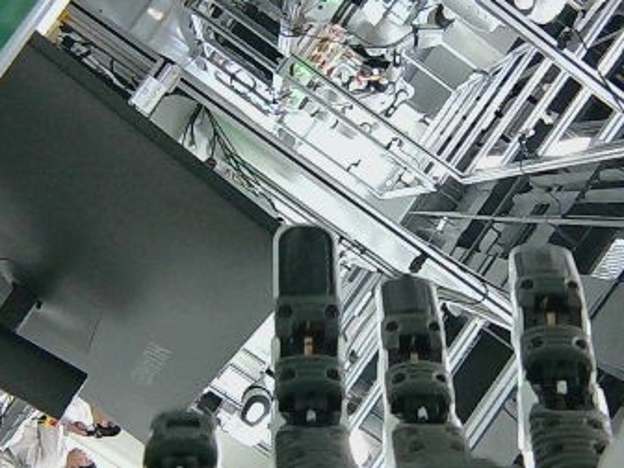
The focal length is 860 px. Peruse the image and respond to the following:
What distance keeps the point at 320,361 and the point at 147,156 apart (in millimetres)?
319

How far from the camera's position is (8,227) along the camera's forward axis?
2.117 ft

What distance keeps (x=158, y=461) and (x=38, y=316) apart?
22.82 inches

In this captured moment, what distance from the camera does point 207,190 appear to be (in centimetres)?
48.4

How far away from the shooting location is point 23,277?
69.1 centimetres

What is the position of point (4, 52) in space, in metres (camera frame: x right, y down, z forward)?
(-0.095, -0.056, 0.274)

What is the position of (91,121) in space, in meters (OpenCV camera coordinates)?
(-0.124, -0.064, 0.496)

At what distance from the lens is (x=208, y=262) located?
1.747 feet

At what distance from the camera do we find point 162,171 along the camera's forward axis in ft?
1.616

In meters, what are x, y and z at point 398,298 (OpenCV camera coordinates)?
(0.025, 0.019, 0.252)

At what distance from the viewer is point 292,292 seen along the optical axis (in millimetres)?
213

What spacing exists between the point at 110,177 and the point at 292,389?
34.7cm

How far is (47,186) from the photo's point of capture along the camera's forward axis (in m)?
0.569

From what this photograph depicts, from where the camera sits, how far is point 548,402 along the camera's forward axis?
0.613 ft

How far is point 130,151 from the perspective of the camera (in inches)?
19.50
